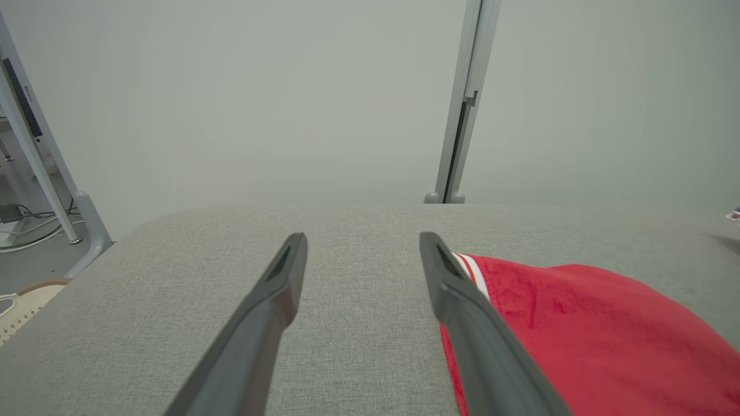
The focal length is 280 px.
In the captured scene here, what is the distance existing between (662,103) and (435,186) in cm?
61.7

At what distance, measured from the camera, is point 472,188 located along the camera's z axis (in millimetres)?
797

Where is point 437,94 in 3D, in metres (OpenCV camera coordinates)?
(0.157, -0.301, 0.670)

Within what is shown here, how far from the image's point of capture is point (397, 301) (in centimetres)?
26.5

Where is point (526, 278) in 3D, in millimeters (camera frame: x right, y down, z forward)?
(130, 49, 235)

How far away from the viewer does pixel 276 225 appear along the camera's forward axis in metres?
0.386

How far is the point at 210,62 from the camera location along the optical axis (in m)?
0.608

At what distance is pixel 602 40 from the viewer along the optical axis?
616 mm

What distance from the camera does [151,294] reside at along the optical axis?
10.59 inches

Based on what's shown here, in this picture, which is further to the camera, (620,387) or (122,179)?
(122,179)

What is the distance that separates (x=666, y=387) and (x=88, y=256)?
1.176m

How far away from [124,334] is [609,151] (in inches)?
41.20

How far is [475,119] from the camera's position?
2.304 feet

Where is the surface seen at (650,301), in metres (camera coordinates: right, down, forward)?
(0.218, 0.064, 0.211)

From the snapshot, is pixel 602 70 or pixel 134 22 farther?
pixel 602 70

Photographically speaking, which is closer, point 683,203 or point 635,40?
point 635,40

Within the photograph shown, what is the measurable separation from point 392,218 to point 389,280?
14.0 cm

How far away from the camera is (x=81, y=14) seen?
1.772 ft

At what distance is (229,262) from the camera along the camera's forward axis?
12.25 inches

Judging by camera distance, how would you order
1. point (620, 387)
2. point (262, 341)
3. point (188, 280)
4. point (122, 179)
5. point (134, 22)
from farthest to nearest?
point (122, 179) > point (134, 22) > point (188, 280) > point (620, 387) > point (262, 341)

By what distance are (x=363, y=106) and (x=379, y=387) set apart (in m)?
0.618

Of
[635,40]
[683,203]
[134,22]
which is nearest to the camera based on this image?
[134,22]

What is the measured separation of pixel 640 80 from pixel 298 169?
88.5 centimetres
